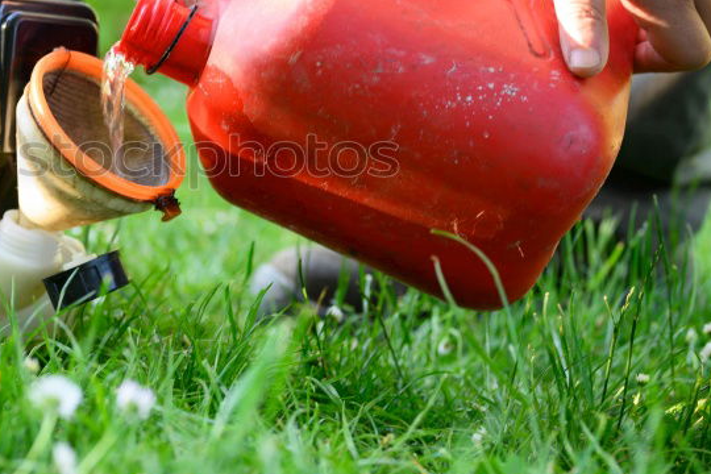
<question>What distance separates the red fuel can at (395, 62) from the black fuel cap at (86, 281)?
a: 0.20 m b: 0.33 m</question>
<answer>a</answer>
